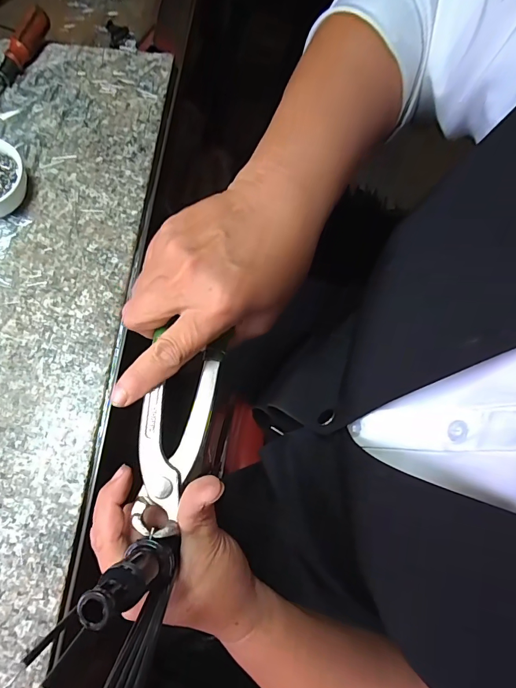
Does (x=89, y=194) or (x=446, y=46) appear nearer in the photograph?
(x=446, y=46)

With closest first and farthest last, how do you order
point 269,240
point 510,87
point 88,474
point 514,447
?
point 514,447, point 269,240, point 510,87, point 88,474

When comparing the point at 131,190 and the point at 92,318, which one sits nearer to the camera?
the point at 92,318

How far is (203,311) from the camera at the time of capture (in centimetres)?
20.9

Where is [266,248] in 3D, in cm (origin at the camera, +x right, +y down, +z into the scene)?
(0.0, -4.6, 22.2)

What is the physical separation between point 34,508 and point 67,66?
441 mm

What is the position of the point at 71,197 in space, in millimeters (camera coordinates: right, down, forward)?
(-179, -132, 372)

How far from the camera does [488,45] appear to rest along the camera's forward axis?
259 mm

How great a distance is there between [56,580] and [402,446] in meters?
0.251

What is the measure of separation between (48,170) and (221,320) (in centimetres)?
29.1

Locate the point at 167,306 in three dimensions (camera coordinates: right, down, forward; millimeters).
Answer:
(-52, -17, 214)

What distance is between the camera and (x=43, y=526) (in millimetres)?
259

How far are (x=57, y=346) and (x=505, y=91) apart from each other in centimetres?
32.1

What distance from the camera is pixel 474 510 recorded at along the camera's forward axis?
191mm

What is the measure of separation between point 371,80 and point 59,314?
267 millimetres

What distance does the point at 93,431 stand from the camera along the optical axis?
0.293m

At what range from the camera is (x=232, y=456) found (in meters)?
0.641

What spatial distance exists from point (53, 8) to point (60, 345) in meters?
0.439

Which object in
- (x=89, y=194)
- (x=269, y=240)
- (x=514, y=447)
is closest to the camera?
(x=514, y=447)

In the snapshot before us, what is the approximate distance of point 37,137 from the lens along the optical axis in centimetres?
39.4

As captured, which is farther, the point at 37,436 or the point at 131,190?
the point at 131,190

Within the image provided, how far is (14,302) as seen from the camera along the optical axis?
0.324 m

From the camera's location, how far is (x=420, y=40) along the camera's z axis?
0.284m
